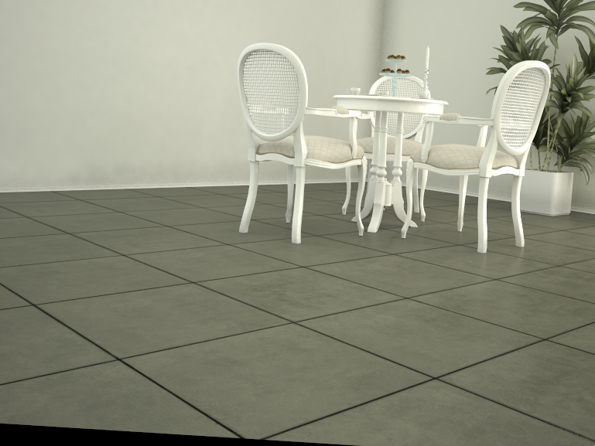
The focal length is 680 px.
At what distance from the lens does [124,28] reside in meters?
5.50

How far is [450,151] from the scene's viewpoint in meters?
3.82

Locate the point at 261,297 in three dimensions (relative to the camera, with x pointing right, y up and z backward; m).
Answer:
(-0.13, -0.27, -2.59)

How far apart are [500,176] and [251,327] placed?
4.78m

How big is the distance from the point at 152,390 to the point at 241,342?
16.5 inches

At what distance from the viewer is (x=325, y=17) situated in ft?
22.6

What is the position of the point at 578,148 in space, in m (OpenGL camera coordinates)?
(2.46, 0.65, -5.84)

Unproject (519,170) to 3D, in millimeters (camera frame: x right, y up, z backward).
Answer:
(1283, 302, -3885)

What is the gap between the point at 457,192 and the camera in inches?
269

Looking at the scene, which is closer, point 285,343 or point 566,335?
point 285,343

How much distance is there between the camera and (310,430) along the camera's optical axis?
1.53 metres

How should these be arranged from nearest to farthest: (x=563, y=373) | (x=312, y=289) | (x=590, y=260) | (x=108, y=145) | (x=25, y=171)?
(x=563, y=373)
(x=312, y=289)
(x=590, y=260)
(x=25, y=171)
(x=108, y=145)

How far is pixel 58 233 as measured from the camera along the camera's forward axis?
11.9ft

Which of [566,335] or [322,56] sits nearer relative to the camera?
[566,335]

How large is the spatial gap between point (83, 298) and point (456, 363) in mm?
1301

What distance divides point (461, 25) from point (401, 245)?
3.70 metres

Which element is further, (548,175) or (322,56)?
(322,56)

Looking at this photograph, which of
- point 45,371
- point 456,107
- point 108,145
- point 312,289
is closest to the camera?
point 45,371

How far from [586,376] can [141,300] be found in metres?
1.48

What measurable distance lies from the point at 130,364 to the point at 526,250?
8.66 ft

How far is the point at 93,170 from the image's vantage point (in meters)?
5.54

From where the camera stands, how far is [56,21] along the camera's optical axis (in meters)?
5.15

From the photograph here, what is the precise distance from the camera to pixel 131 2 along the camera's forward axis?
5.51 m
